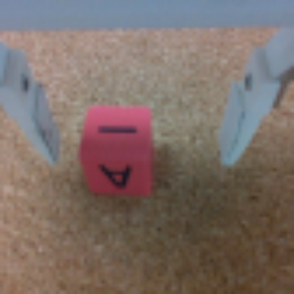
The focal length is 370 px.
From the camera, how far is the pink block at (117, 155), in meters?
0.179 m

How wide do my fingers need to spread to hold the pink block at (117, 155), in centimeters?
3.4 cm

